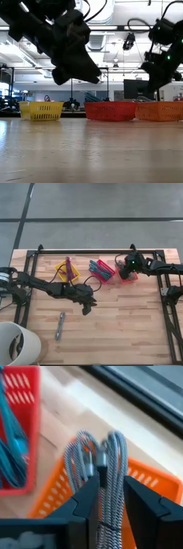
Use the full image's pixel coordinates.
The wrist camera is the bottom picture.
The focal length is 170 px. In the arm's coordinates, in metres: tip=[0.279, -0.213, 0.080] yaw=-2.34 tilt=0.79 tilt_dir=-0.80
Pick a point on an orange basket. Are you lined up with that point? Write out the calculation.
Orange basket: at (160, 485)
Where the gripper would land if lowered vertically: (112, 488)
Offset right in the picture: about 0.049 m
Offset up in the picture: about 0.011 m
Picture right, in the arm's axes = (cos(yaw), sin(yaw)) = (cos(-2.34), sin(-2.34)) = (-0.696, -0.718)
Picture up, in the arm's axes = (-sin(yaw), cos(yaw)) = (0.718, -0.696)
Move = offset right * picture right + offset up * picture up = 0.049 * (-0.696, -0.718) + 0.011 * (0.718, -0.696) = (-0.026, -0.043) m
Goal = tip + move = (0.279, -0.213) + (-0.026, -0.043) = (0.253, -0.256) m
Distance to move = sqrt((-0.026)^2 + (-0.043)^2) = 0.050 m
Lined up (within 0.02 m)? 0.050 >= 0.02, so no
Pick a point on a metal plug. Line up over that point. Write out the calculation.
Metal plug: at (100, 460)
Where the gripper would land if lowered vertically: (112, 488)
Offset right in the picture: about -0.009 m
Offset up in the picture: about 0.021 m
Picture right, in the arm's axes = (cos(yaw), sin(yaw)) = (cos(-2.34), sin(-2.34)) = (-0.696, -0.718)
Picture up, in the arm's axes = (-sin(yaw), cos(yaw)) = (0.718, -0.696)
Move = offset right * picture right + offset up * picture up = -0.009 * (-0.696, -0.718) + 0.021 * (0.718, -0.696) = (0.021, -0.008) m
Goal = tip + move = (0.279, -0.213) + (0.021, -0.008) = (0.300, -0.221) m
Distance to move = sqrt(0.021^2 + (-0.008)^2) = 0.022 m
Already lined up (within 0.02 m)? 0.022 >= 0.02, so no
